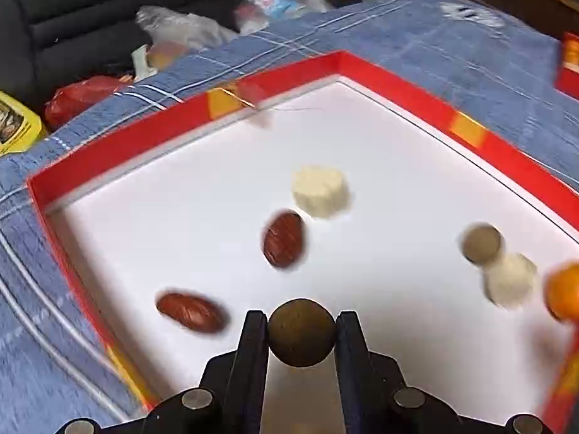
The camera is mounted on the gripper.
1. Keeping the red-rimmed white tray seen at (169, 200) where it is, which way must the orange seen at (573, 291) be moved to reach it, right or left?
left
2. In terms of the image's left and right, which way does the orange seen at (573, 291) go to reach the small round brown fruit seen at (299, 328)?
left
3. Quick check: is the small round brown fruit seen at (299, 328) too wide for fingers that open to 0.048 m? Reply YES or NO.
NO
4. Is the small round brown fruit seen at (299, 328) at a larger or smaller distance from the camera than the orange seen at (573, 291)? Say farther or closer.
closer
